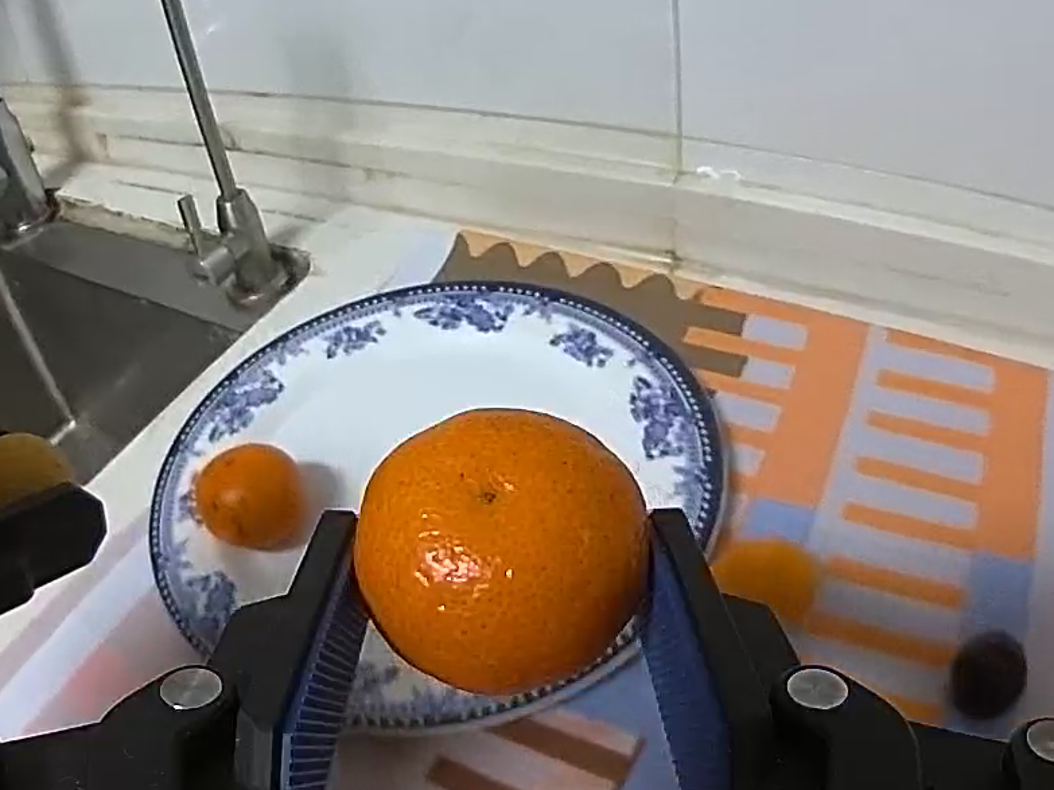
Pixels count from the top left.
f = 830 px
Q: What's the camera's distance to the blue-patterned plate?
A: Estimated at 36.3 cm.
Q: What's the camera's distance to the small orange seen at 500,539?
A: Estimated at 9.9 cm.
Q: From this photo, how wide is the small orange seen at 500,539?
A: Something like 3.8 cm.
